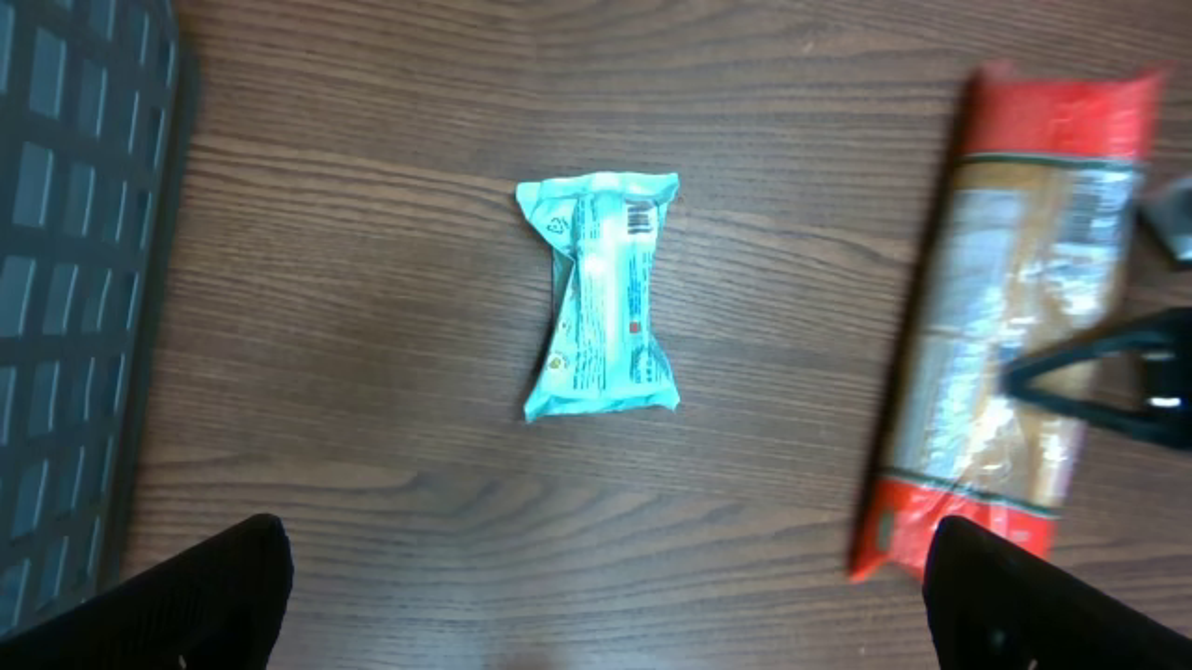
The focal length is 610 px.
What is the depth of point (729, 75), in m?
0.34
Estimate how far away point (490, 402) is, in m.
0.33
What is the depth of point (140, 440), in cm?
31.0
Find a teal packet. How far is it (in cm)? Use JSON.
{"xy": [598, 213], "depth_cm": 30.3}
